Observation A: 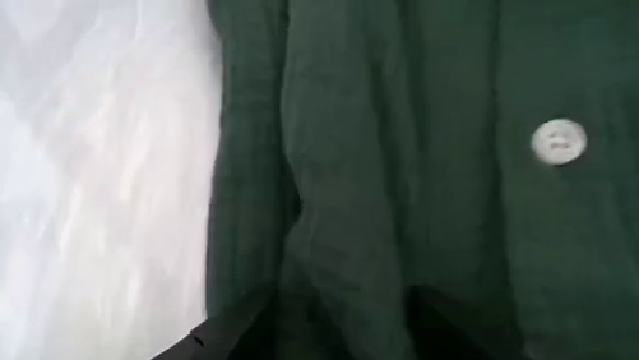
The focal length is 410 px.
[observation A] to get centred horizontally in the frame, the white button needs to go left.
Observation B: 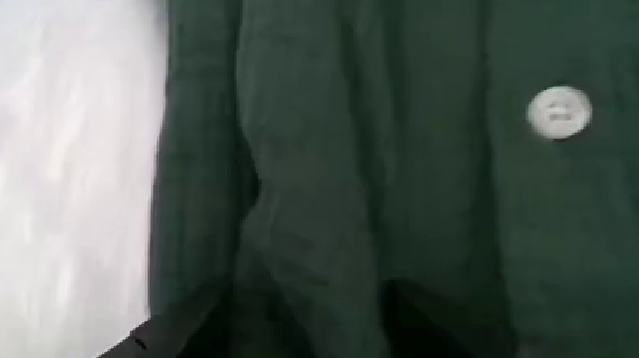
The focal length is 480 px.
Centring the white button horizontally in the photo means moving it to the left.
